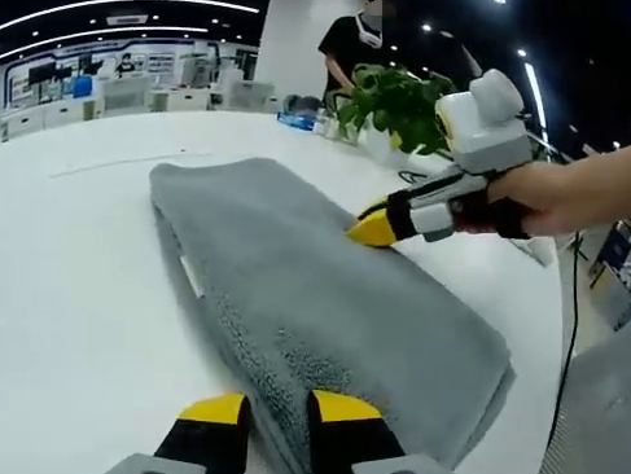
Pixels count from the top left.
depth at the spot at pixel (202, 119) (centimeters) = 73.5
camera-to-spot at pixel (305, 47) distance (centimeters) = 275.8
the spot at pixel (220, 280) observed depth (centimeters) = 15.1
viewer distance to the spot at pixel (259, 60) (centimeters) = 338.4
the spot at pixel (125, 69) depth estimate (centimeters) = 401.2
